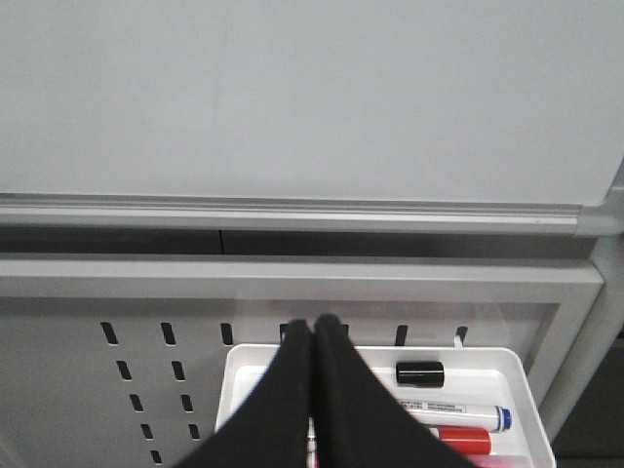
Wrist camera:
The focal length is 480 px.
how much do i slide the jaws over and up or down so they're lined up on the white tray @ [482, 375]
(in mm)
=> 116 millimetres to the right, 143 millimetres down
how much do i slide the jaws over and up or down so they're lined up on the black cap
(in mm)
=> 69 millimetres to the right, 143 millimetres down
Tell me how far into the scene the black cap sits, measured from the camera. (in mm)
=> ~332 millimetres
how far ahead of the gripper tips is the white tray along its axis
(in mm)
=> ~173 millimetres
